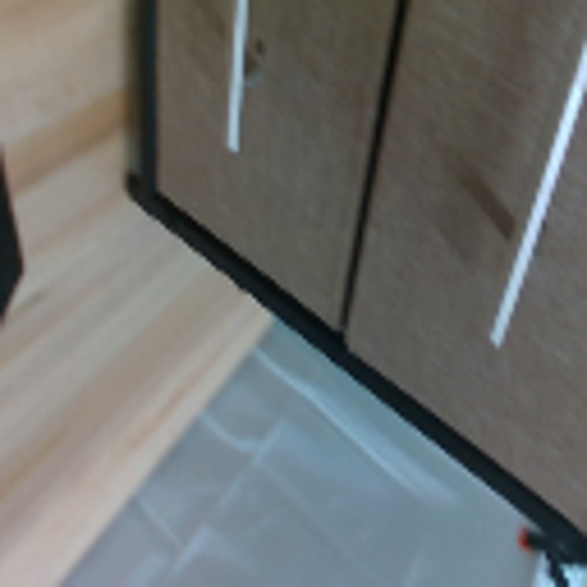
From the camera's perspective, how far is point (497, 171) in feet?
1.12

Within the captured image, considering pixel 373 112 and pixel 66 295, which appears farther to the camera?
pixel 66 295

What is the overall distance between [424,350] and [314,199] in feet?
0.38

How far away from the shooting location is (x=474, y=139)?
0.34 meters

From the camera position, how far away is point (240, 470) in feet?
2.39

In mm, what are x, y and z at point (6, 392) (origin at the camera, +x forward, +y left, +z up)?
(493, 248, -65)

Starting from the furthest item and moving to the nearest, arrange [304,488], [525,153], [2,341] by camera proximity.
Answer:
[304,488]
[2,341]
[525,153]

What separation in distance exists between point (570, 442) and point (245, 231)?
27.5 centimetres

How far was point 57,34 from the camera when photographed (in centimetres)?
43.6

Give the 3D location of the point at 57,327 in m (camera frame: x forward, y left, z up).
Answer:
(0.524, 0.217, -0.025)

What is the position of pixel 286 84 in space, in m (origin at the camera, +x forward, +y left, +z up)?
(0.419, 0.006, 0.115)

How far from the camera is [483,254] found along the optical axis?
14.14 inches

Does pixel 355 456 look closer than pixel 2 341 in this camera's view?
No

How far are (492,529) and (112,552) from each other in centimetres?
46.0

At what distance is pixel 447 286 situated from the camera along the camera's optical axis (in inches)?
14.91

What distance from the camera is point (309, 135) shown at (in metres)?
0.41

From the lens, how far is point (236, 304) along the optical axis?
2.636 feet

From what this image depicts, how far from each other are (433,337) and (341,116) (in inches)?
5.19

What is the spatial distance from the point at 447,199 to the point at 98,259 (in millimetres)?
339

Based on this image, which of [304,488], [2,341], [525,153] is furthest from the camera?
[304,488]

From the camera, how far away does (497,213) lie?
0.35 meters

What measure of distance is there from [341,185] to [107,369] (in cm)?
32.5

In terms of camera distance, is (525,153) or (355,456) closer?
(525,153)
